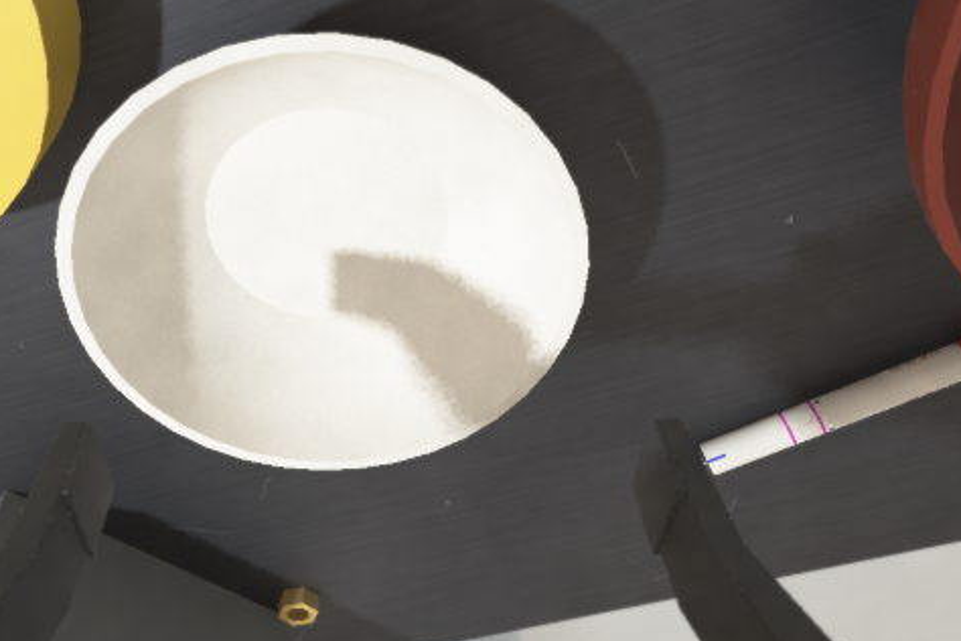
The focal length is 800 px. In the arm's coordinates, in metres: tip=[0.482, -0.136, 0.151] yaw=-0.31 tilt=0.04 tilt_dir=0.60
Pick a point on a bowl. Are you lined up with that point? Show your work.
Bowl: pixel (321, 252)
Going straight down, the gripper lands at: (364, 260)
Offset right in the picture ≈ -0.010 m
Offset up in the picture ≈ 0.003 m
Picture right, in the arm's axes = (cos(yaw), sin(yaw)) = (cos(-0.31), sin(-0.31)) = (0.952, -0.305)
Picture up, in the arm's axes = (-sin(yaw), cos(yaw)) = (0.305, 0.952)
Move = offset right * picture right + offset up * picture up = -0.010 * (0.952, -0.305) + 0.003 * (0.305, 0.952) = (-0.009, 0.006) m
Target = tip + move = (0.482, -0.136) + (-0.009, 0.006) = (0.473, -0.130) m
Length of the move = sqrt((-0.009)^2 + 0.006^2) = 0.011 m
Lined up (within 0.02 m)? 0.011 < 0.02, so yes
